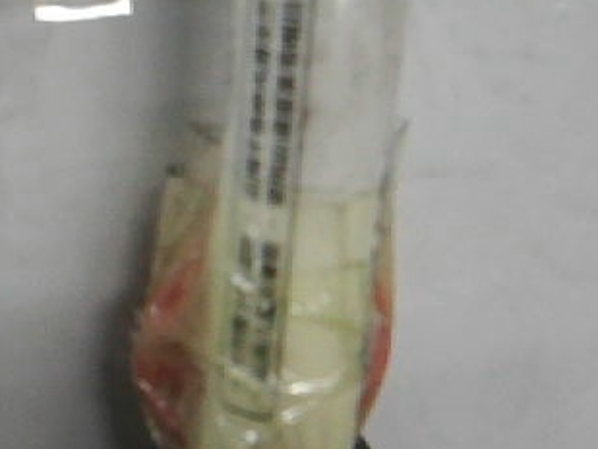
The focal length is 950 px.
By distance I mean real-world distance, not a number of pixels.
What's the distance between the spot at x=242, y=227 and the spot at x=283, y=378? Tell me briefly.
Best guess: 13 millimetres.
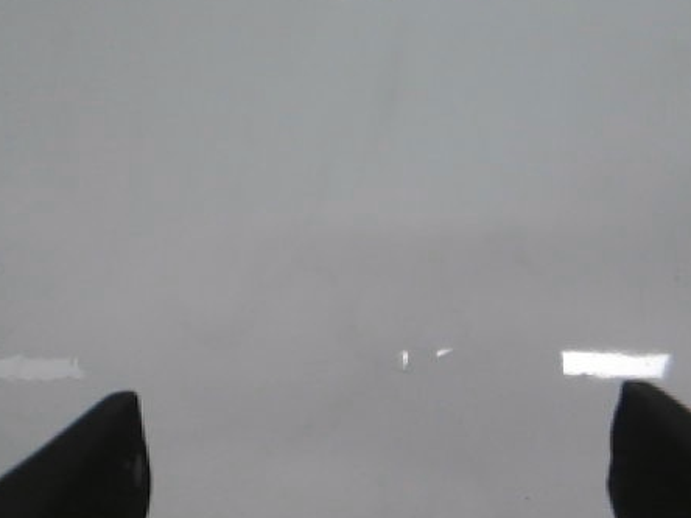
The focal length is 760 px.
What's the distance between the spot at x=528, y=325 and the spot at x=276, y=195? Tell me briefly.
Best guess: 126 millimetres.
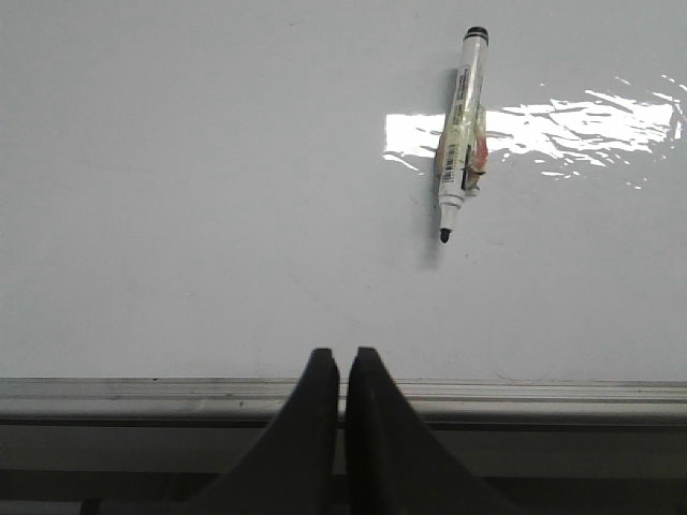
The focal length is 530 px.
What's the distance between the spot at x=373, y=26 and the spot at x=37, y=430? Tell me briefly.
Best guess: 312 millimetres.
